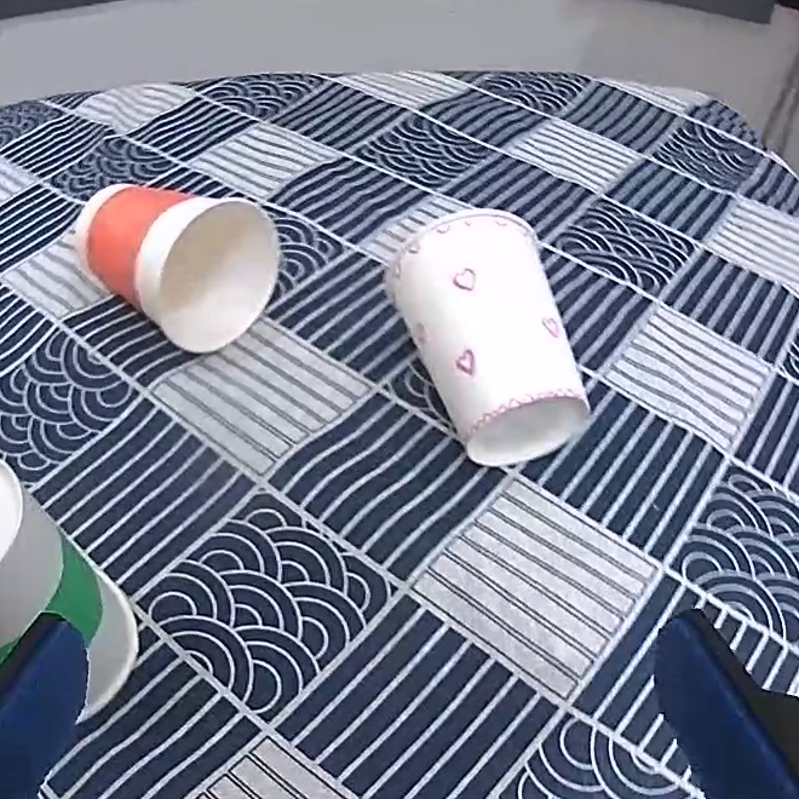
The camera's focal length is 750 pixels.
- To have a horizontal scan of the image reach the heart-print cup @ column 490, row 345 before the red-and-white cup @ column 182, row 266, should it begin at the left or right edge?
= right
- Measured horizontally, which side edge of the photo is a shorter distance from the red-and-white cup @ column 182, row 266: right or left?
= left
